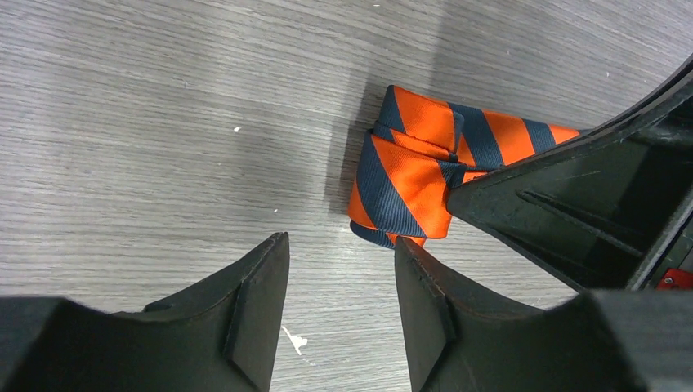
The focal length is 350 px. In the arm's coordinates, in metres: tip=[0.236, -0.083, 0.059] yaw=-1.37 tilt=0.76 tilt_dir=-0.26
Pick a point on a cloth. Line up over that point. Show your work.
Cloth: pixel (436, 142)
Spot straight below the gripper: (307, 214)
Offset right in the picture ≈ 0.053 m
Offset up in the picture ≈ 0.039 m
Picture right, in the arm's axes = (cos(yaw), sin(yaw)) = (cos(-1.37), sin(-1.37)) = (0.199, -0.980)
Picture up, in the arm's axes = (-sin(yaw), cos(yaw)) = (0.980, 0.199)
Move = offset right × picture right + offset up × picture up = 0.053 × (0.199, -0.980) + 0.039 × (0.980, 0.199) = (0.049, -0.044) m
Goal = tip + move = (0.236, -0.083) + (0.049, -0.044) = (0.285, -0.127) m
Length of the move = √(0.049² + (-0.044)²) = 0.066 m
Lined up already (within 0.02 m)? 0.066 ≥ 0.02, so no
